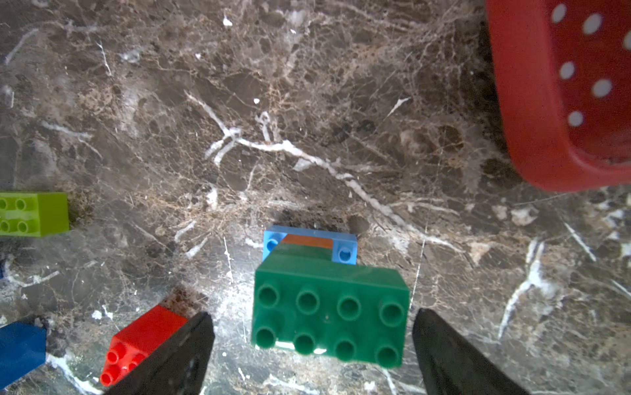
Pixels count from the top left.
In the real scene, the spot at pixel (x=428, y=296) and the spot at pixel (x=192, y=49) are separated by 24.7 cm, point to point.
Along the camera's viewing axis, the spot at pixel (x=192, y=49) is 16.7 cm out.
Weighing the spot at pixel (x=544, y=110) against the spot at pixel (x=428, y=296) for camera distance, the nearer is the spot at pixel (x=544, y=110).
